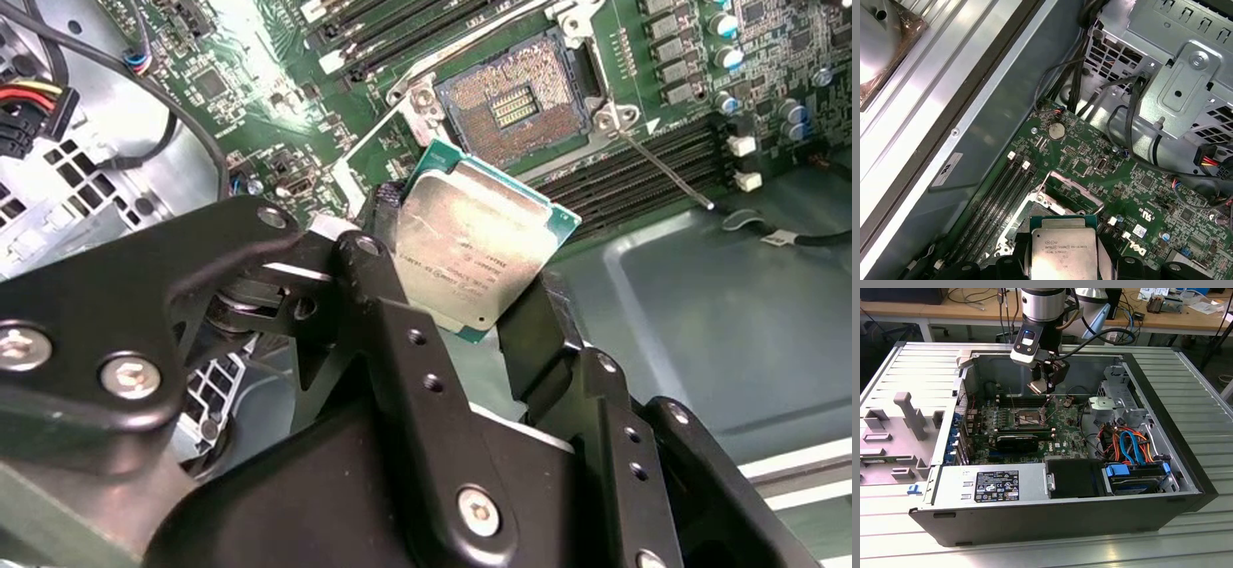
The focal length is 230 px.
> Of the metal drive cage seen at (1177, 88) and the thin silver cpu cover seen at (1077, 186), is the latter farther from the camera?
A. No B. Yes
B
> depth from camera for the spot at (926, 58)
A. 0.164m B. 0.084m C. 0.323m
C
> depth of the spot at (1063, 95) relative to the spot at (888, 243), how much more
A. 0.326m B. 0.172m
B
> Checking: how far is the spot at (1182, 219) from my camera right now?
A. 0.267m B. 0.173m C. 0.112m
A
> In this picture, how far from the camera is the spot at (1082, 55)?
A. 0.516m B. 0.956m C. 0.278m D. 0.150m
C
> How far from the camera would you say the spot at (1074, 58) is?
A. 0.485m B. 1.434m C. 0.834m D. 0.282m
D
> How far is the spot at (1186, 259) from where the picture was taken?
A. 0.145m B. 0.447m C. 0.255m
C
